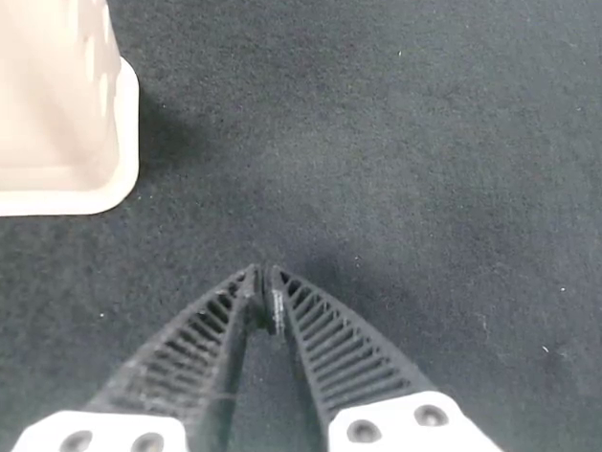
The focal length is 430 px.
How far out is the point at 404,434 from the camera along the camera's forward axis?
0.08 meters

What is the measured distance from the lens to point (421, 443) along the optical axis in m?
0.07

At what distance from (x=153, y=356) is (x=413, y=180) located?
133mm

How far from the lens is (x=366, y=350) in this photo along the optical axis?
0.10m

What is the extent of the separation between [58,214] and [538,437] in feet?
0.64

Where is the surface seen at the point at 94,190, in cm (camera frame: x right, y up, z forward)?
(-7.3, 1.3, 15.2)

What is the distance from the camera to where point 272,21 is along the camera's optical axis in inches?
7.90

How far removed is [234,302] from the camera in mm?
117

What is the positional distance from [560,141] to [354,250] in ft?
0.40

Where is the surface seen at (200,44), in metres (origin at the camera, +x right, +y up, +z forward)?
(-0.044, 0.079, 0.190)

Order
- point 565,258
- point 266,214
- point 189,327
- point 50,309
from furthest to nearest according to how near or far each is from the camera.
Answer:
point 565,258
point 266,214
point 50,309
point 189,327

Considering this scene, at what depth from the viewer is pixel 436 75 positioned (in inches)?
8.25

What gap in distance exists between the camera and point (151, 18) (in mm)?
189

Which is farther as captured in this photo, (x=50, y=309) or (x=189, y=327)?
(x=50, y=309)

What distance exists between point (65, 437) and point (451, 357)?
0.14 metres

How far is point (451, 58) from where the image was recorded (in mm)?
214

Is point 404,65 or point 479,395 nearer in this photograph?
point 479,395
